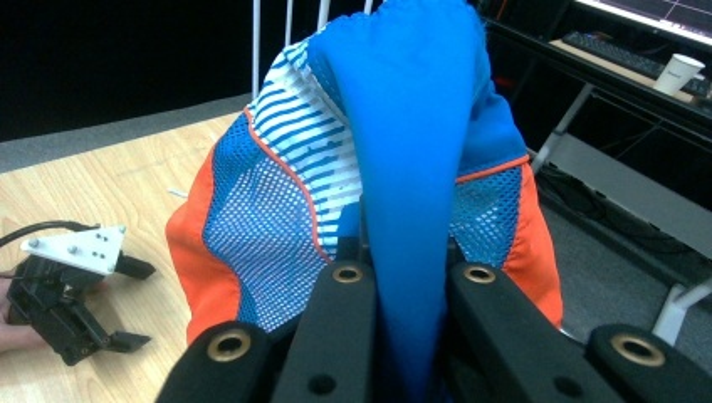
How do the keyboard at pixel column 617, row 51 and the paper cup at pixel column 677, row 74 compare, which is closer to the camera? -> the paper cup
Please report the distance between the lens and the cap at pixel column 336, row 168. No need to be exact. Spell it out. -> one hundred eleven millimetres
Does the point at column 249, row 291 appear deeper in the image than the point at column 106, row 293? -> no
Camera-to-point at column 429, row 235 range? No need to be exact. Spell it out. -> seventy-seven millimetres
